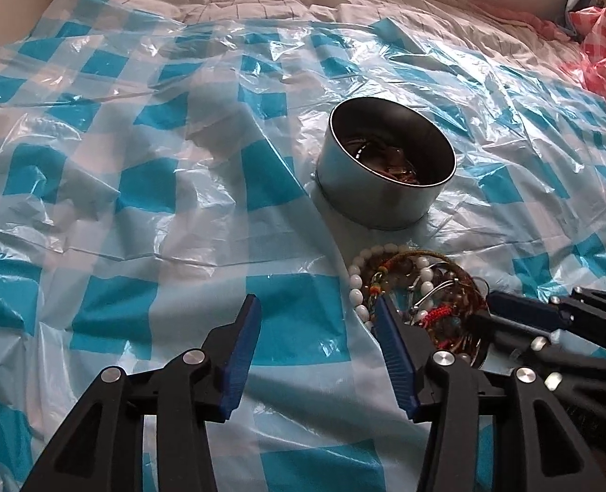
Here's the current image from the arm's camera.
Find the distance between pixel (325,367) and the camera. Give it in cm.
It's 13.8 centimeters away.
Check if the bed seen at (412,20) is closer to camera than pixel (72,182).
no
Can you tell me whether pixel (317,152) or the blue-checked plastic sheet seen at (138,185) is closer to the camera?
Should be the blue-checked plastic sheet seen at (138,185).
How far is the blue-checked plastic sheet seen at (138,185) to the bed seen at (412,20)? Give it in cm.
63.2 centimeters
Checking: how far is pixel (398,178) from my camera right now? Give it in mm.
220 millimeters or so.
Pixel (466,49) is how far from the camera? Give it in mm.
It's 447 millimeters away.
